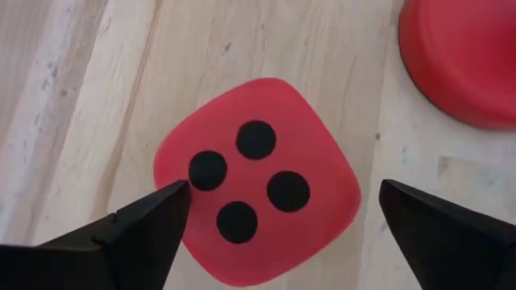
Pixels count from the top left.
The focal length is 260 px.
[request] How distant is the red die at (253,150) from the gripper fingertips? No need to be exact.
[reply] 2 centimeters
